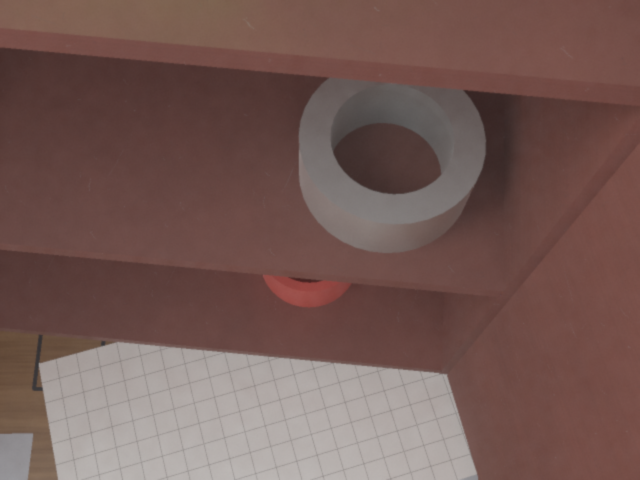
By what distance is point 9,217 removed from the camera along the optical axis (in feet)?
1.674

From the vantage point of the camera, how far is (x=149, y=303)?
735 millimetres

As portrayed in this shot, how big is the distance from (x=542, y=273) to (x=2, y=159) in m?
0.353

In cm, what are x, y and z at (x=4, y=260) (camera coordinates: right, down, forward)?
(-29.8, 1.9, 74.8)

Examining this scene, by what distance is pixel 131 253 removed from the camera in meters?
0.503

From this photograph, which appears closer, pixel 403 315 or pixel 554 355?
pixel 554 355

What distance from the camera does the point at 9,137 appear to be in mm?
531

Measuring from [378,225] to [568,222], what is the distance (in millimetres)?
116

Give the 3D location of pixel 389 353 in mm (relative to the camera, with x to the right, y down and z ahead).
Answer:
(64, 104, 723)

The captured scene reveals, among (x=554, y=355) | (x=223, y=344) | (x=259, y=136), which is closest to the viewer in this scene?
(x=554, y=355)

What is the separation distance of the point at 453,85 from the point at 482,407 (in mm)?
396

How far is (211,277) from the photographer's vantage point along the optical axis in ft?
2.447

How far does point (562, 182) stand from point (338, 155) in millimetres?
180

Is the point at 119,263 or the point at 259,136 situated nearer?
the point at 259,136

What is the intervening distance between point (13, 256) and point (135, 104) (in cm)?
28.5

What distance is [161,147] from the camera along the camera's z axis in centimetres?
53.1

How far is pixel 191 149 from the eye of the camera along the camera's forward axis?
1.743ft

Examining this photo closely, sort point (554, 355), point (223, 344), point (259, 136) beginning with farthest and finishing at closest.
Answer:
point (223, 344) → point (259, 136) → point (554, 355)

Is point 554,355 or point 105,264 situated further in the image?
point 105,264

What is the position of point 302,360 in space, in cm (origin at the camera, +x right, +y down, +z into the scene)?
(-1.6, 11.1, 73.1)

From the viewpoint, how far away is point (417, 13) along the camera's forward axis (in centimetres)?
29.0

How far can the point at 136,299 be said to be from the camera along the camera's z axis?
2.416 feet

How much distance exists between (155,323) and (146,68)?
0.265 m
